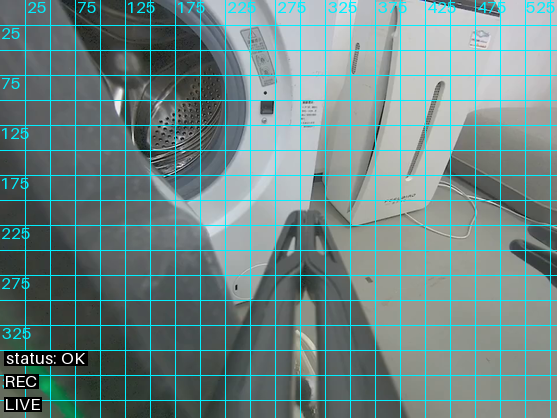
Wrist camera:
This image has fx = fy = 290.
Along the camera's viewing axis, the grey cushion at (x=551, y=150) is 0.824 m out.
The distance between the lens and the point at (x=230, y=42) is 0.388 m.
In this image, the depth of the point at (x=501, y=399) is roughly 0.537 m.
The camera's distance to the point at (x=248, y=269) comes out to 0.629 m.
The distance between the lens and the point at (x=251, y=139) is 0.480 m.
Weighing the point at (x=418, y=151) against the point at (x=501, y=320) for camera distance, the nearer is the point at (x=501, y=320).
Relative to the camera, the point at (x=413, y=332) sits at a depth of 0.672 m.
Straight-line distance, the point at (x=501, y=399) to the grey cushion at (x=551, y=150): 0.801 m.
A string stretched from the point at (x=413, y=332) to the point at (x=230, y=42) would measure 0.725 m.
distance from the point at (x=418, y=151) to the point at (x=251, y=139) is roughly 0.616 m
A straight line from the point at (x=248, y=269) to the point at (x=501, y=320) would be 0.689 m long.
